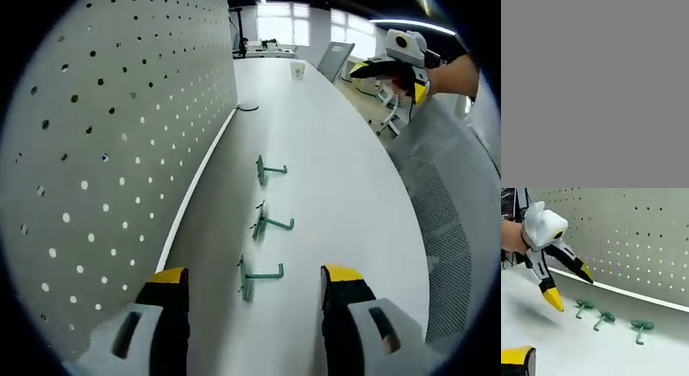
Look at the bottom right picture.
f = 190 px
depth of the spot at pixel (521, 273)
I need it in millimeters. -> 644 millimeters
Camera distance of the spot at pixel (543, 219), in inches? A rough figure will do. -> 13 inches
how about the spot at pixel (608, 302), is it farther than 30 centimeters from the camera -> yes
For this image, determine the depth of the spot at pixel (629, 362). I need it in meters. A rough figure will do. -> 0.27 meters
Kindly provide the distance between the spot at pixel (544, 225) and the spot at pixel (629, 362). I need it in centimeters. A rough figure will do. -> 27 centimeters
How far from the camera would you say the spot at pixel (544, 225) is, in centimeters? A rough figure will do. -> 32 centimeters
